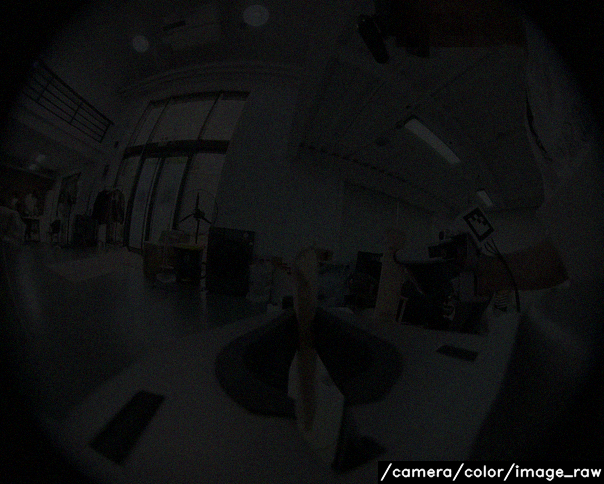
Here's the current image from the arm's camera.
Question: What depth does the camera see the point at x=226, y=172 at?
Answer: 2.27m

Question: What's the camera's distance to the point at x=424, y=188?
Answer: 3.00m

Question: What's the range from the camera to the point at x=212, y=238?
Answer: 1.57m

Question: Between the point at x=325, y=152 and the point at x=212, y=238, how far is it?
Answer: 2.52m

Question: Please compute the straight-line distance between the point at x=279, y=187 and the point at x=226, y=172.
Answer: 1.05m

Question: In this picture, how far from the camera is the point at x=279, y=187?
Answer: 2.49m

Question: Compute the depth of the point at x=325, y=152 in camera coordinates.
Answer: 2.55m

